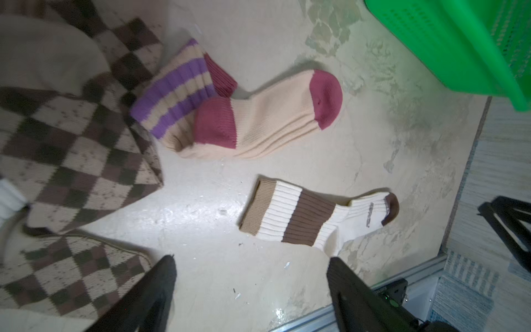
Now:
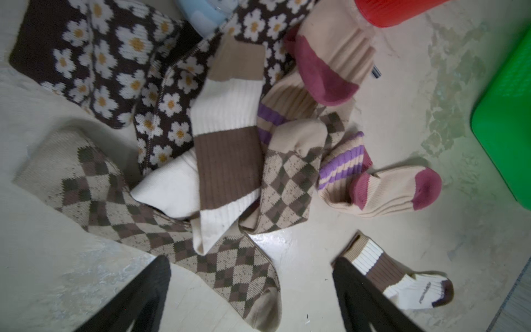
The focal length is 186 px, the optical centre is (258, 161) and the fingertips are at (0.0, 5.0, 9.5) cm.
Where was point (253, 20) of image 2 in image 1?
out of view
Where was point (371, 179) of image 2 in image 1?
[235, 104]
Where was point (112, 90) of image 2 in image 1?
out of view
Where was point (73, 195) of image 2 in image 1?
out of view
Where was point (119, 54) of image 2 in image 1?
out of view
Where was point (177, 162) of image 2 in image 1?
out of view
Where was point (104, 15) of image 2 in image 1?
out of view
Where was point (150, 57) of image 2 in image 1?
out of view
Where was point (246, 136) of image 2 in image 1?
out of view
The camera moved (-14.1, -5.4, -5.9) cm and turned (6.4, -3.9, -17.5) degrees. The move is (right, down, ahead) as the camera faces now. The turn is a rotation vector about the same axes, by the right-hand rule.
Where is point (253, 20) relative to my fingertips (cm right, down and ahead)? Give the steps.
Match in image 1: out of view, so can't triangulate
Depth ~ 14.1 cm
Right of the camera ~ -0.3 cm
Down from the camera ~ -10.1 cm
Offset = (right, down, depth) - fingertips = (-0.3, -10.1, 14.1) - (0.0, 5.0, 9.5) = (-0.3, -15.1, 4.6) cm
Between the fingers? no
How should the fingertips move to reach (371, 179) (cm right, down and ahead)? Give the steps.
Match in image 1: (235, 104)
Lens distortion: small
With the camera's turn undone = (235, 104) rotated by (-6.4, 3.9, 17.5) degrees = (263, 124)
Parallax in x = 263 - 371 = -108 px
Pixels from centre = 263 - 258 = 5 px
Depth = (focal length * move right - pixels from centre * move ahead) / parallax = (186 * (-14.1) - 5 * (-5.9)) / (-108) = (-2622.6 - (-29.5)) / (-108) = -2593.1 / (-108) = 24.0 cm
Right of the camera ~ 14.7 cm
Down from the camera ~ 2.1 cm
Offset = (right, down, depth) - fingertips = (14.7, 2.1, 24.0) - (0.0, 5.0, 9.5) = (14.7, -2.9, 14.5) cm
Between the fingers? no
